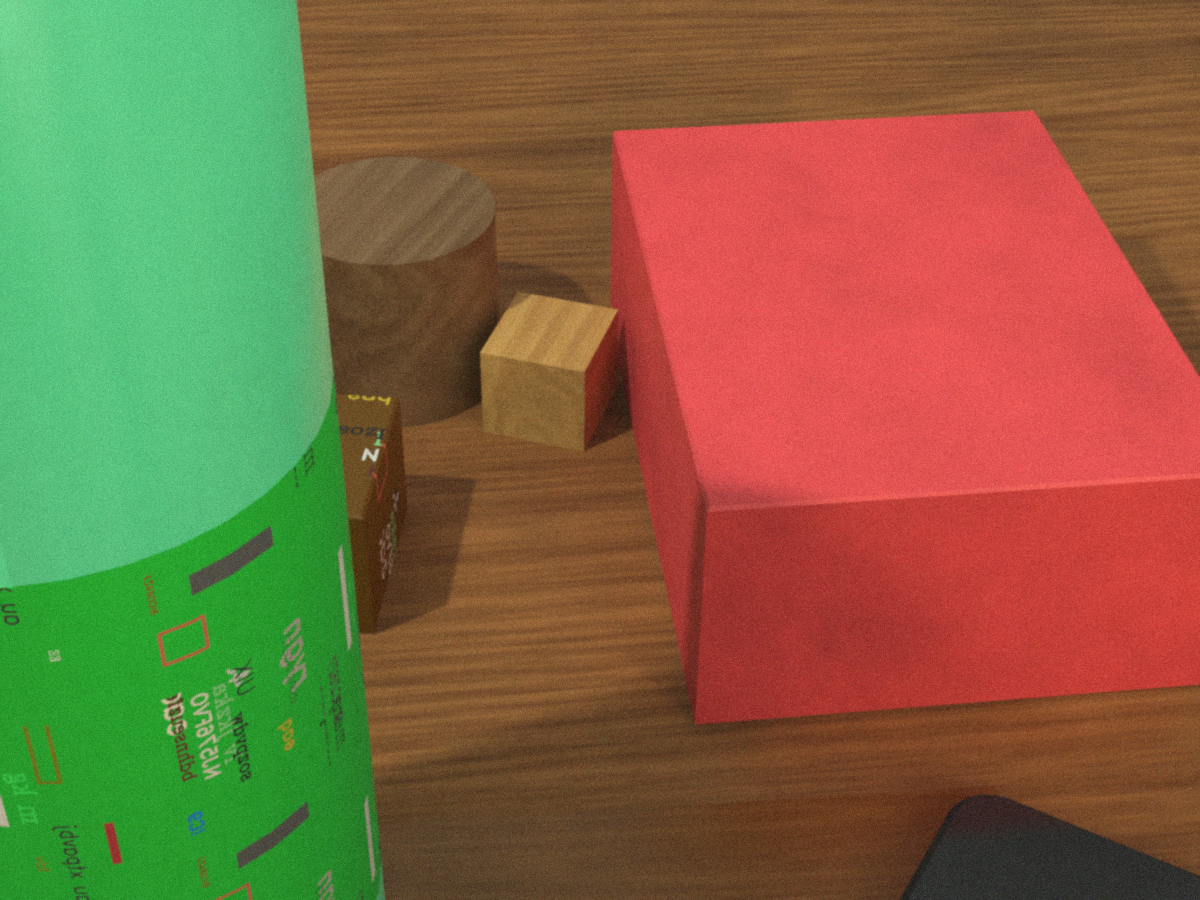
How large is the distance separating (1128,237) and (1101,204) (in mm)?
22

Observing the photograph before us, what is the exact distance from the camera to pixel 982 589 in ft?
1.413

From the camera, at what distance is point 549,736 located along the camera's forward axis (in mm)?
445

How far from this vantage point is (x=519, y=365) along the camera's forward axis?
519 mm

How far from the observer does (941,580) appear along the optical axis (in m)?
0.427

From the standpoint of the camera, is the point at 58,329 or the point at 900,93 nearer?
the point at 58,329

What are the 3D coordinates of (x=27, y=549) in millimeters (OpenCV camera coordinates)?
(-76, 13, 251)

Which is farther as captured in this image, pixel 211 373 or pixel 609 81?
pixel 609 81

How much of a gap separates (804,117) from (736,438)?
290 mm

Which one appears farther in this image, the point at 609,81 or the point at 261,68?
the point at 609,81

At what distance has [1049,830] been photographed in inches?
16.20

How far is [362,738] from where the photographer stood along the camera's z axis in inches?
13.03

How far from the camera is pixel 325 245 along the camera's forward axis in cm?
51.3

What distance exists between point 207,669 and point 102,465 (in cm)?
4.3

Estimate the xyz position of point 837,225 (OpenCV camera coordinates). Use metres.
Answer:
(0.063, -0.060, 0.499)

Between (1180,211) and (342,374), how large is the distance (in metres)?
0.295

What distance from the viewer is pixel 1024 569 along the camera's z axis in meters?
0.428
